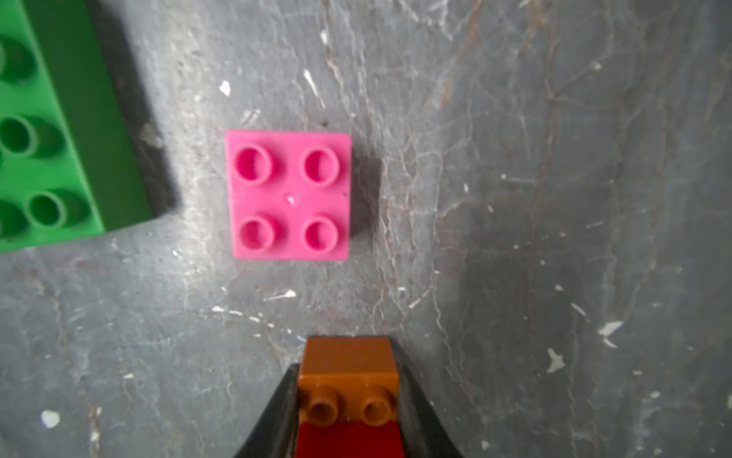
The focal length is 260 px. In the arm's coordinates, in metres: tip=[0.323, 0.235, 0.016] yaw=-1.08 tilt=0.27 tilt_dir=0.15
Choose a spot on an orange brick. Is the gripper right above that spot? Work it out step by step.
Orange brick: at (349, 376)
Going straight down, the gripper lands at: (354, 376)
Offset right in the picture: about -0.003 m
Offset up in the picture: about 0.012 m
Picture right, in the arm's axes = (cos(yaw), sin(yaw)) = (cos(-1.08), sin(-1.08)) = (0.471, -0.882)
Picture up, in the arm's axes = (-sin(yaw), cos(yaw)) = (0.882, 0.471)
Move = offset right * picture right + offset up * picture up = -0.003 * (0.471, -0.882) + 0.012 * (0.882, 0.471) = (0.009, 0.008) m
Goal = tip + move = (0.323, 0.235) + (0.009, 0.008) = (0.332, 0.243) m
Length of the move = sqrt(0.009^2 + 0.008^2) = 0.012 m
Lined up (within 0.02 m)? 0.012 < 0.02, so yes
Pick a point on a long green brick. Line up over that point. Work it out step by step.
Long green brick: at (72, 191)
Going straight down, the gripper lands at: (354, 376)
Offset right in the picture: about -0.073 m
Offset up in the picture: about 0.064 m
Picture right, in the arm's axes = (cos(yaw), sin(yaw)) = (cos(-1.08), sin(-1.08)) = (0.471, -0.882)
Picture up, in the arm's axes = (-sin(yaw), cos(yaw)) = (0.882, 0.471)
Move = offset right * picture right + offset up * picture up = -0.073 * (0.471, -0.882) + 0.064 * (0.882, 0.471) = (0.022, 0.095) m
Goal = tip + move = (0.323, 0.235) + (0.022, 0.095) = (0.345, 0.330) m
Length of the move = sqrt(0.022^2 + 0.095^2) = 0.098 m
Lined up to begin with (within 0.02 m)? 0.098 >= 0.02, so no
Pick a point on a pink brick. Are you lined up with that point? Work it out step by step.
Pink brick: at (288, 170)
Going straight down, the gripper lands at: (354, 376)
Offset right in the picture: about -0.019 m
Offset up in the picture: about 0.069 m
Picture right, in the arm's axes = (cos(yaw), sin(yaw)) = (cos(-1.08), sin(-1.08)) = (0.471, -0.882)
Picture up, in the arm's axes = (-sin(yaw), cos(yaw)) = (0.882, 0.471)
Move = offset right * picture right + offset up * picture up = -0.019 * (0.471, -0.882) + 0.069 * (0.882, 0.471) = (0.052, 0.049) m
Goal = tip + move = (0.323, 0.235) + (0.052, 0.049) = (0.375, 0.284) m
Length of the move = sqrt(0.052^2 + 0.049^2) = 0.071 m
Lined up (within 0.02 m)? 0.071 >= 0.02, so no
